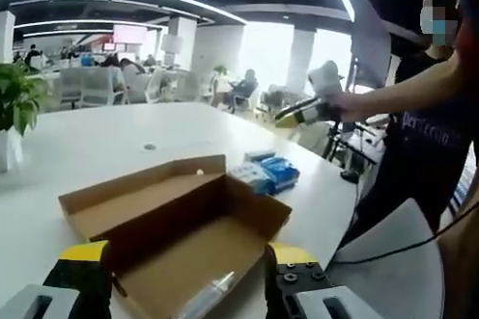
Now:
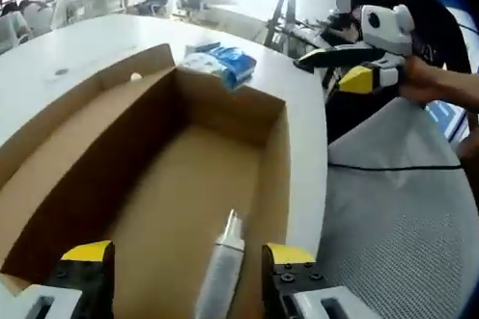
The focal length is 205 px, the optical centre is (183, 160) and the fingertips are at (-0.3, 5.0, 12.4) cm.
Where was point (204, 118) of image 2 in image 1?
[236, 212]
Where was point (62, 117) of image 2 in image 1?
[142, 183]
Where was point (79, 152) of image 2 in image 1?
[146, 209]
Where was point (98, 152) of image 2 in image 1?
[157, 214]
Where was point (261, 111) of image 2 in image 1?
[273, 214]
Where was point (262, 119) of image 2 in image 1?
[274, 220]
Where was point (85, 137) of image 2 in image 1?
[156, 202]
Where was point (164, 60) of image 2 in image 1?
[220, 166]
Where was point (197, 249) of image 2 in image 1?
[199, 284]
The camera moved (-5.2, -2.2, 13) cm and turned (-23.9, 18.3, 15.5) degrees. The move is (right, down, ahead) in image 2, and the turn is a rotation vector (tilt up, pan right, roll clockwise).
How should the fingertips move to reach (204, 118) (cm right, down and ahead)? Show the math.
Same point in image 1: (236, 212)
Lens distortion: too large to triangulate
Estimated depth ≈ 29.5 cm
Right of the camera ≈ 3.0 cm
Down from the camera ≈ -6.2 cm
Offset = (right, down, depth) - fingertips = (3.0, -6.2, 29.5) - (-0.3, 5.0, 12.4) = (3.3, -11.2, 17.1) cm
Between the fingers? no
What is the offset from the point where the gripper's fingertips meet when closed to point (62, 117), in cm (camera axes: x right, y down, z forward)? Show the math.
Same point in image 1: (142, 183)
Lens distortion: too large to triangulate
Estimated depth ≈ 25.7 cm
Right of the camera ≈ -17.7 cm
Down from the camera ≈ -6.3 cm
Offset = (right, down, depth) - fingertips = (-17.7, -6.3, 25.7) - (-0.3, 5.0, 12.4) = (-17.4, -11.3, 13.3) cm
Between the fingers? no
